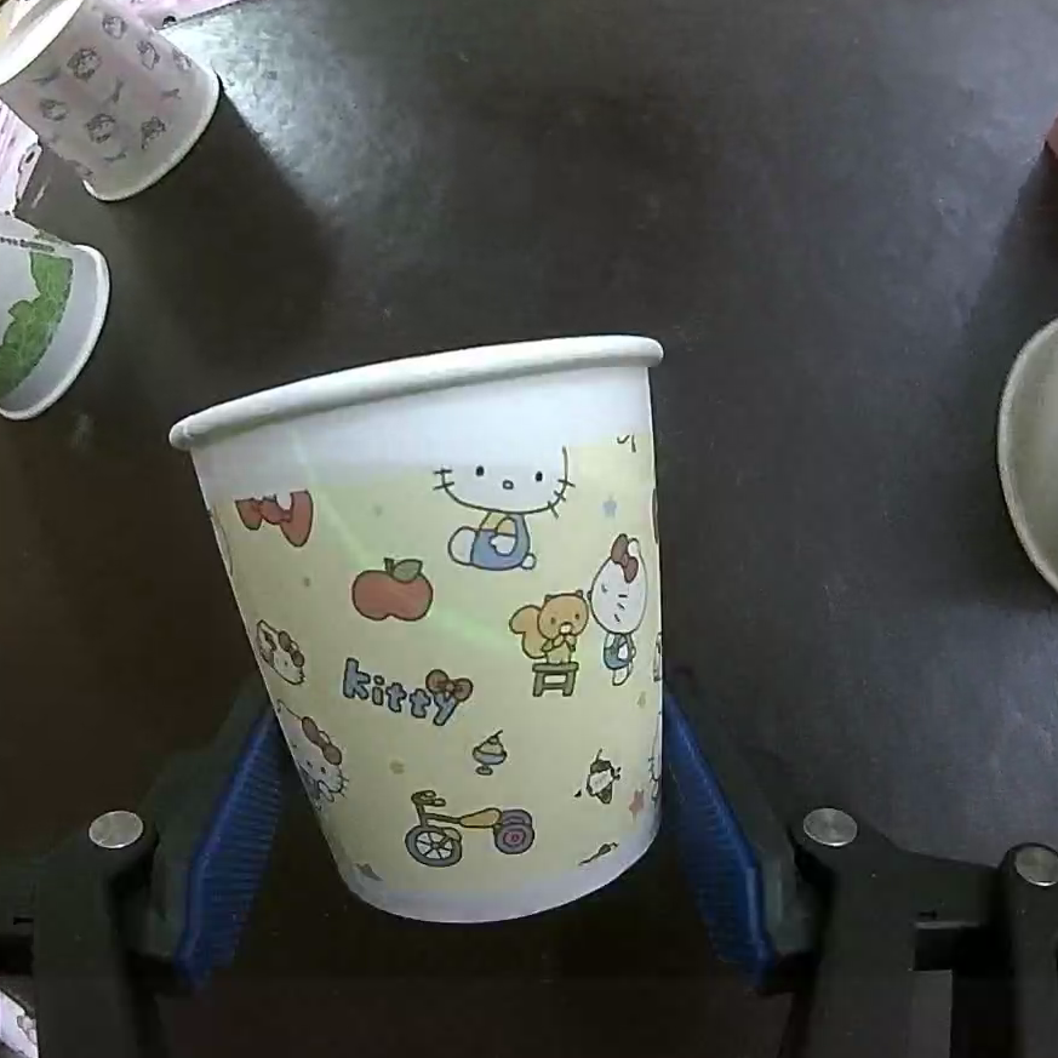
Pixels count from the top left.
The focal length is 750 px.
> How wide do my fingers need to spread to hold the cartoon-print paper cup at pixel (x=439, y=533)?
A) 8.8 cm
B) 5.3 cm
B
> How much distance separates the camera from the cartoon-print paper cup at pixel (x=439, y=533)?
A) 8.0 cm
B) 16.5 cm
A
